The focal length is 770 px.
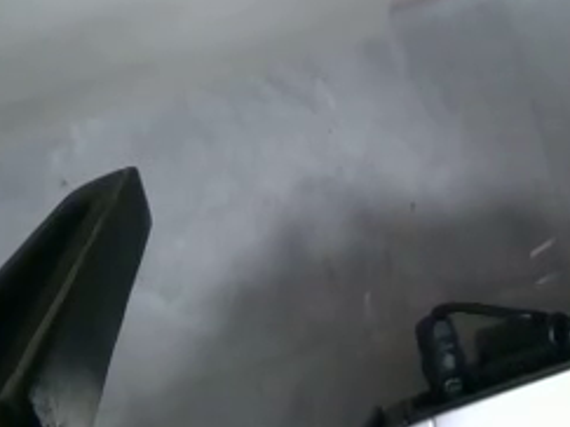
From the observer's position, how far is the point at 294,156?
2.196 feet

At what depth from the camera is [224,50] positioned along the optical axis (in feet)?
1.670

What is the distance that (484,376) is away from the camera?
43.9 cm

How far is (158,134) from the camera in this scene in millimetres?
676

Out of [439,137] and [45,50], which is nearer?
[45,50]

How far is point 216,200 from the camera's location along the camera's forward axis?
0.674 meters

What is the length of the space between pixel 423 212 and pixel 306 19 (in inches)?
9.25

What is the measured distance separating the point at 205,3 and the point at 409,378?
393 millimetres

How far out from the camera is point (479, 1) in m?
0.656

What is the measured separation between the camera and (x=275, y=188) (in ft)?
2.199

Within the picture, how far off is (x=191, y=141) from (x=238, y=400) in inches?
9.03

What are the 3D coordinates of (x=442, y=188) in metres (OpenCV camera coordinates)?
(0.140, -0.022, 0.663)

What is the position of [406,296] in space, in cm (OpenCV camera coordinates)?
(10.9, 7.3, 66.8)

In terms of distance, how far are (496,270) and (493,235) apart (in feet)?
0.103

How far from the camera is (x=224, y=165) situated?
2.207 feet

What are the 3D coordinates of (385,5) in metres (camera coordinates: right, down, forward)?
(0.069, -0.139, 0.512)

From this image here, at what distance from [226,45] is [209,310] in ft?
0.868

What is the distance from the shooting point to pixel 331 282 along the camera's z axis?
672 millimetres

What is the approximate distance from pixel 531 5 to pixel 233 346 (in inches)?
15.66
